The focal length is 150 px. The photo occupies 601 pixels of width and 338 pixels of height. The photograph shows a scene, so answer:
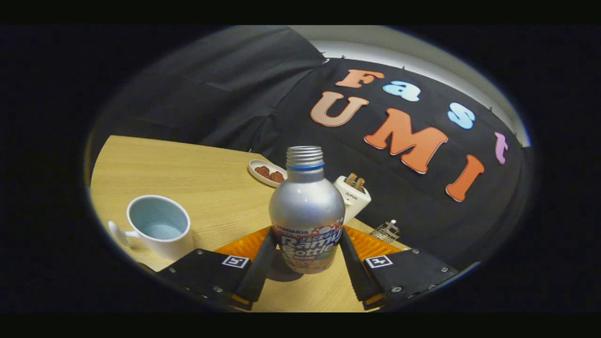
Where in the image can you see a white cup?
[159, 225]

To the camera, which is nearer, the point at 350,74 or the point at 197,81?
the point at 197,81

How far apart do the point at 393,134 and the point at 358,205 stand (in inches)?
18.76

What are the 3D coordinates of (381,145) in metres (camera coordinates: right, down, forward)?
(0.369, -0.167, 0.672)

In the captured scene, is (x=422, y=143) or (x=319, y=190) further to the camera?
(x=422, y=143)

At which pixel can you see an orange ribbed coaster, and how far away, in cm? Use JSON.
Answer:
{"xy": [370, 244], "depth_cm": 10.4}

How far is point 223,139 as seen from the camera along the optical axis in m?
0.771

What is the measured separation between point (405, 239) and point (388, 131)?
2.058 feet

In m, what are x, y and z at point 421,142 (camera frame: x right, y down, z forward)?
(0.555, -0.176, 0.562)

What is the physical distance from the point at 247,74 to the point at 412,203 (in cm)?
113.1

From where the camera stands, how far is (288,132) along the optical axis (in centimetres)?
95.0

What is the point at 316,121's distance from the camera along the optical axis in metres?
0.851

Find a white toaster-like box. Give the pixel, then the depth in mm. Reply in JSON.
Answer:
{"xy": [353, 196], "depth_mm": 416}

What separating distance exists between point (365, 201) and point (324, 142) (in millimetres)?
507

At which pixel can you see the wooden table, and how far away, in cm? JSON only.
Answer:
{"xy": [207, 178], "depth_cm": 34.7}

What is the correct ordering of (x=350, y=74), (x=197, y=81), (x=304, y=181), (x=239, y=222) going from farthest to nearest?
1. (x=350, y=74)
2. (x=197, y=81)
3. (x=239, y=222)
4. (x=304, y=181)

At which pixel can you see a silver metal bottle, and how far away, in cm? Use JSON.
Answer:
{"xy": [306, 220], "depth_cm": 10.2}

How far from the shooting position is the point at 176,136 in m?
0.554

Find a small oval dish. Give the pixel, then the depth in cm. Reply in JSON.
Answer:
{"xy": [267, 172], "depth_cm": 59.7}

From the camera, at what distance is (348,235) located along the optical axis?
0.124m

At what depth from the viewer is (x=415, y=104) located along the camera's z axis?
1.832 feet

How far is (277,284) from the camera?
0.564 ft

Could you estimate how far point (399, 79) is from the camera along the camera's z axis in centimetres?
58.2
